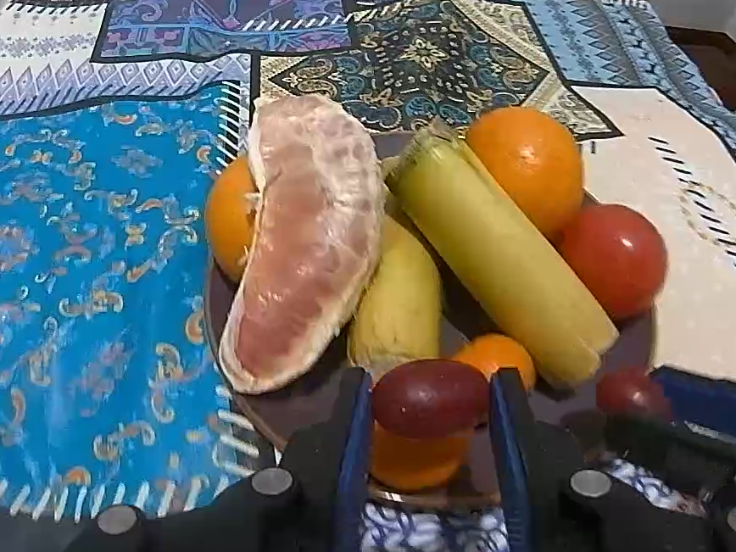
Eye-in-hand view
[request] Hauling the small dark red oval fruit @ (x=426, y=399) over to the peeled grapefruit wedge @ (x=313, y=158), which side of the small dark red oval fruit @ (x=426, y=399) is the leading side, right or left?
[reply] left
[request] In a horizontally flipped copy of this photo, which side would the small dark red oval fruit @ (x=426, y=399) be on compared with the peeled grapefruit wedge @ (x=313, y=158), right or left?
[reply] left
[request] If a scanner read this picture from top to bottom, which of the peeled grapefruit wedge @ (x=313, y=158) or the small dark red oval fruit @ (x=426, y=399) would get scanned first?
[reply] the peeled grapefruit wedge
